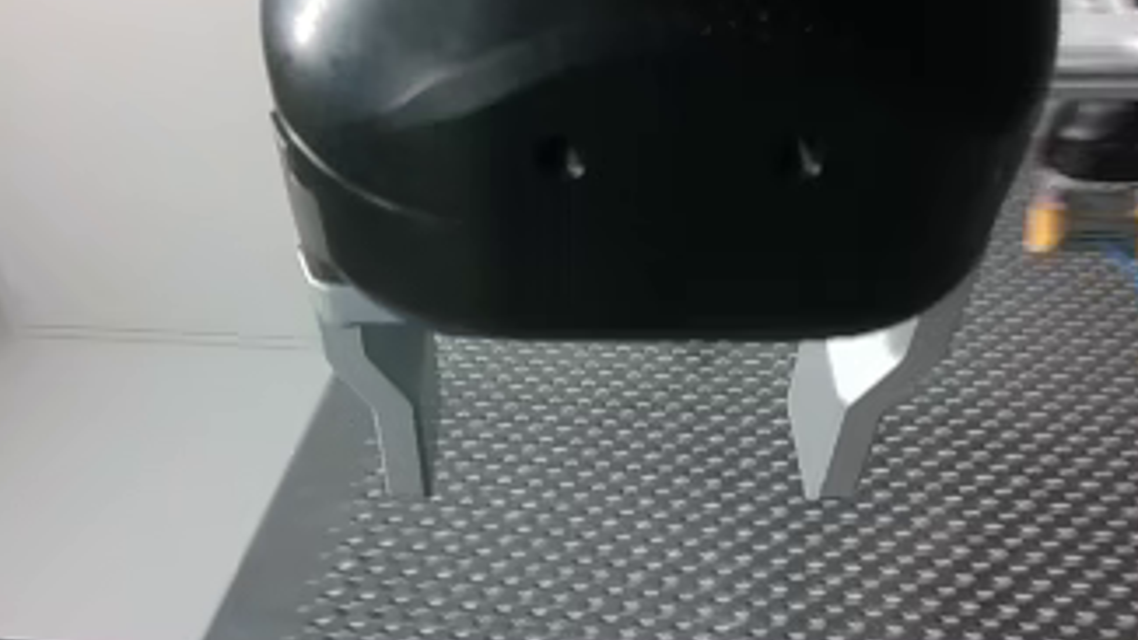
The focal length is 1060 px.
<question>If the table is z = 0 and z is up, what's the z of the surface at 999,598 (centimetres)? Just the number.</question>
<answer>0.0</answer>
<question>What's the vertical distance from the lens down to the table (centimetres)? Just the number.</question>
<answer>47.6</answer>
